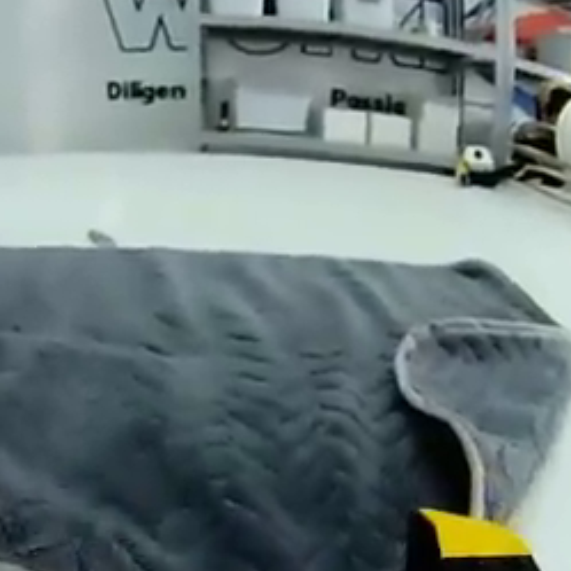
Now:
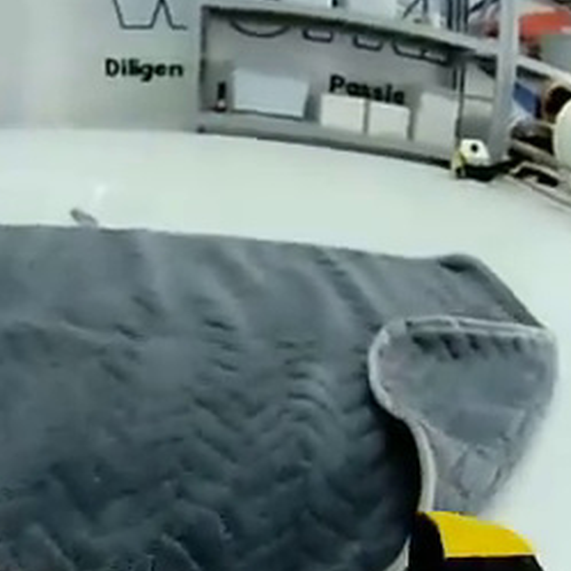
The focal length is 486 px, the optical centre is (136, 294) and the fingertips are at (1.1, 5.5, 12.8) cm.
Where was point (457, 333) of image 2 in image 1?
[480, 334]
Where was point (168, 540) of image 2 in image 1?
[230, 553]
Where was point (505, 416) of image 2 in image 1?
[531, 413]
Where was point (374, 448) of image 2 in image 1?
[408, 453]
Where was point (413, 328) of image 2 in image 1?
[437, 331]
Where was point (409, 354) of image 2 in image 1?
[435, 357]
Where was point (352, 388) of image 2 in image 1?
[379, 396]
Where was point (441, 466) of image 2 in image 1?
[485, 458]
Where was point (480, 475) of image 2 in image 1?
[519, 467]
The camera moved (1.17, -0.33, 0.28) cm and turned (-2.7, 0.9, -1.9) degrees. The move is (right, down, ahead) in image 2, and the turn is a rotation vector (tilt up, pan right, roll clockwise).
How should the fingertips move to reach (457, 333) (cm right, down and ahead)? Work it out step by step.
In image 1: (480, 334)
Lens distortion: too large to triangulate
Depth by eye ≈ 22.8 cm
Right of the camera ≈ 17.9 cm
Down from the camera ≈ 2.2 cm
Offset = (right, down, depth) - fingertips = (17.9, 2.2, 22.8) - (1.1, 5.5, 12.8) = (16.8, -3.3, 10.0) cm
Between the fingers? no
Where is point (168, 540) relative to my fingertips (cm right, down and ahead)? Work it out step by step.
In image 1: (230, 553)
Lens distortion: too large to triangulate
Depth by eye ≈ 14.7 cm
Right of the camera ≈ 1.1 cm
Down from the camera ≈ 8.2 cm
Offset = (right, down, depth) - fingertips = (1.1, 8.2, 14.7) - (1.1, 5.5, 12.8) = (0.0, 2.7, 1.9) cm
Between the fingers? no
